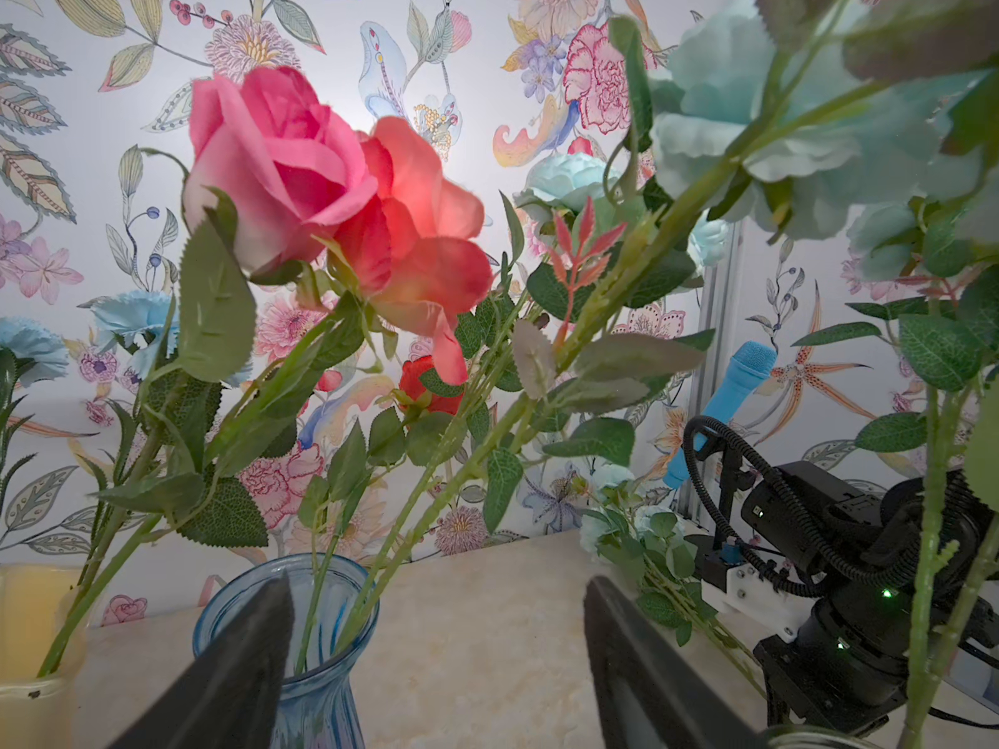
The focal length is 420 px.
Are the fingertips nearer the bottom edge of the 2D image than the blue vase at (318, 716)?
No

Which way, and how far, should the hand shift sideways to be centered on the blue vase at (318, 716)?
7 cm to the left

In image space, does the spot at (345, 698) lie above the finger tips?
No

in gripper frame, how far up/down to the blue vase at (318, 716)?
17 cm down

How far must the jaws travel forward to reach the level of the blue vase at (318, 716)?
Approximately 6 cm

